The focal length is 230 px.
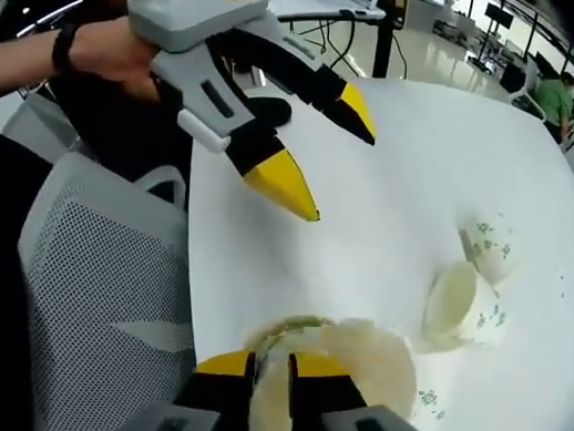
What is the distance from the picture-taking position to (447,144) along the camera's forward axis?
1.014ft

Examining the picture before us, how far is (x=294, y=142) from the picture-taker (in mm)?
311

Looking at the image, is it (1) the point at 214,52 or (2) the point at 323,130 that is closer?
(1) the point at 214,52

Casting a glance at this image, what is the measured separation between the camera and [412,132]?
31.9cm

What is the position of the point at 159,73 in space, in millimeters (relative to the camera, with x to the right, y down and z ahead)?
(-67, -81, 97)

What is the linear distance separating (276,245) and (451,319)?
0.190 meters

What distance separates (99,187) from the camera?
7.00 inches

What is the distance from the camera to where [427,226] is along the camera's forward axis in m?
0.244

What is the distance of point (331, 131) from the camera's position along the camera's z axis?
0.319m

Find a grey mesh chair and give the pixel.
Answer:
(102, 287)

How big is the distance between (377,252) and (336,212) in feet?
0.207

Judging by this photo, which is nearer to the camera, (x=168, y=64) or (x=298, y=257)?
(x=168, y=64)

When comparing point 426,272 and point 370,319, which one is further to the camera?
point 426,272

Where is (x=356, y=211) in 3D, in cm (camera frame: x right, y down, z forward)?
(7.8, -0.6, 25.7)

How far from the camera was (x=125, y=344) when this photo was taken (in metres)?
0.167

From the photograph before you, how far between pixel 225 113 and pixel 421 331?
0.839ft

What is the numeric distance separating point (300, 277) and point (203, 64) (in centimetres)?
19.8

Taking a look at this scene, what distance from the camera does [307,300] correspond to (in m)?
0.213
